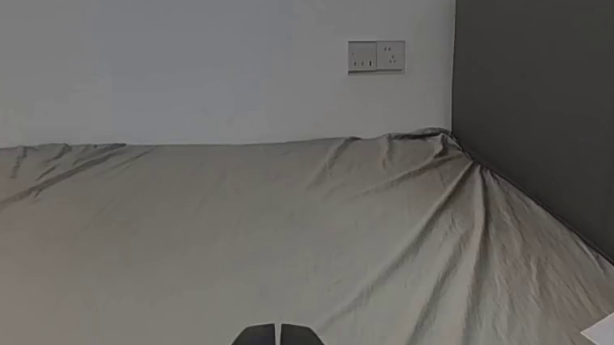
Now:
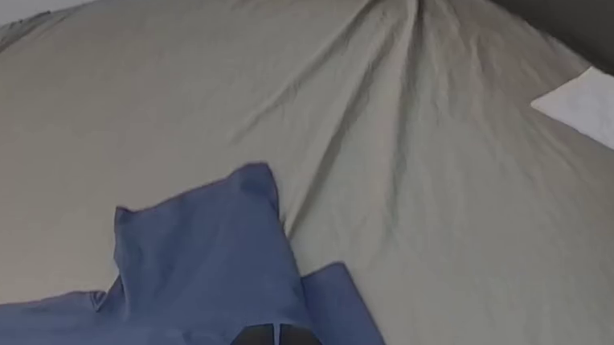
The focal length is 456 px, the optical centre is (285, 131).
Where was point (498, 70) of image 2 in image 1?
[554, 295]
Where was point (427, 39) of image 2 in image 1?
[491, 255]
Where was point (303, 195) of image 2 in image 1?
out of view
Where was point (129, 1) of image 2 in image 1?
[205, 154]
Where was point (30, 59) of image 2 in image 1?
[104, 193]
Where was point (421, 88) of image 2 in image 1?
[484, 310]
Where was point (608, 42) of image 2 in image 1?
out of view
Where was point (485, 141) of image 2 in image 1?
out of view
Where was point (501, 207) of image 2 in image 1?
out of view
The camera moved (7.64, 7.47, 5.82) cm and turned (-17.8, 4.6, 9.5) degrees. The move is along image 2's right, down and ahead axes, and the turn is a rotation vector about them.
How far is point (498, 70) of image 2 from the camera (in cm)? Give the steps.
In image 1: (554, 295)
Lens distortion: too large to triangulate
Depth by eye ≈ 60.4 cm
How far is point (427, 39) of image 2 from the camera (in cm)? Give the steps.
In image 1: (491, 255)
Lens distortion: too large to triangulate
Depth by eye ≈ 71.1 cm
